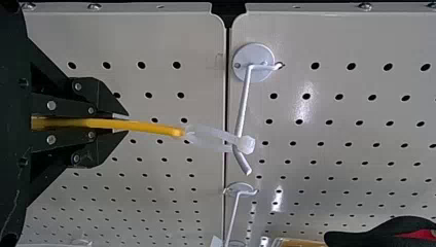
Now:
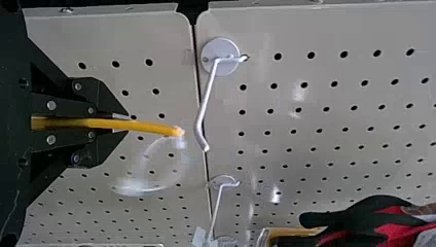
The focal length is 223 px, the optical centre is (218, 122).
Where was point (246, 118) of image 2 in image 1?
[272, 128]
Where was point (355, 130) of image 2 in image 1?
[387, 146]
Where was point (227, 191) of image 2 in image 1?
[244, 199]
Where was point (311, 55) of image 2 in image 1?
[351, 66]
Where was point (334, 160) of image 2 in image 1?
[360, 174]
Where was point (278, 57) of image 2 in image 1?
[315, 66]
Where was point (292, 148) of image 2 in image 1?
[317, 160]
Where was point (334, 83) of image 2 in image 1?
[372, 97]
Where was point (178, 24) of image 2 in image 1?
[212, 26]
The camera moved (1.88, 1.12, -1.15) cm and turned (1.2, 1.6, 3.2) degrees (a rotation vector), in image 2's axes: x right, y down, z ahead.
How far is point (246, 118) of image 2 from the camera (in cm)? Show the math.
Same point in image 1: (272, 128)
Lens distortion: small
With the camera's turn undone = (272, 128) rotated by (-1.2, -1.6, -3.2) degrees = (266, 130)
Disparity in x = 266 - 246 = 20 px
Pixels from centre = 266 - 218 = 48 px
Depth = (focal length * move right - pixels from centre * move ahead) / disparity = (223 * 1.88 - 48 * (-1.15)) / 20 = (419.24 - (-55.2)) / 20 = 474.44 / 20 = 23.7 cm
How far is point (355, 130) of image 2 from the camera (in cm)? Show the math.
Same point in image 1: (387, 146)
Lens distortion: small
With the camera's turn undone = (387, 146) rotated by (-1.2, -1.6, -3.2) degrees = (379, 141)
Disparity in x = 379 - 355 = 24 px
Pixels from centre = 379 - 218 = 161 px
Depth = (focal length * move right - pixels from centre * move ahead) / disparity = (223 * 1.88 - 161 * (-1.15)) / 24 = (419.24 - (-185.15)) / 24 = 604.39 / 24 = 25.2 cm
